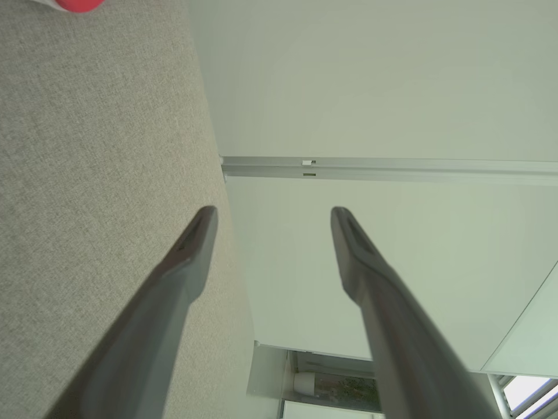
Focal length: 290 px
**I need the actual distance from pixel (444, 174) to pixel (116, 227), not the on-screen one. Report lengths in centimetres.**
~73.2 centimetres

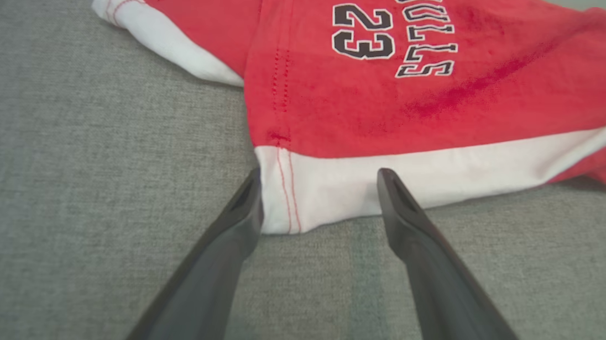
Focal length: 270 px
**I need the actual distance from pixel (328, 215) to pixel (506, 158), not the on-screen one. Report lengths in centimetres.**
~9.1 centimetres

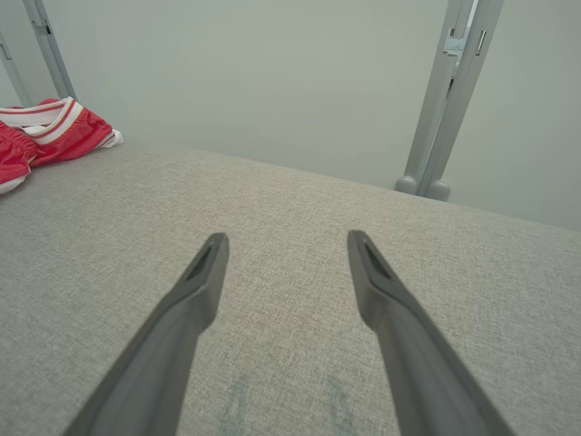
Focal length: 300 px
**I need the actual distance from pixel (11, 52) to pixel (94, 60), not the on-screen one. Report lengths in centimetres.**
~19.3 centimetres

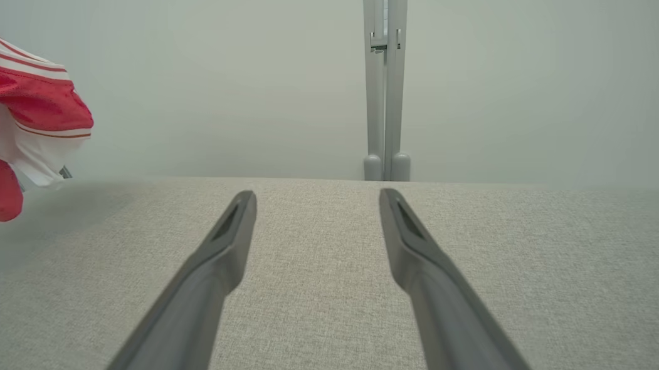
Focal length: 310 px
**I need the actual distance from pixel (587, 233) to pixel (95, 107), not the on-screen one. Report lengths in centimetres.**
~95.8 centimetres

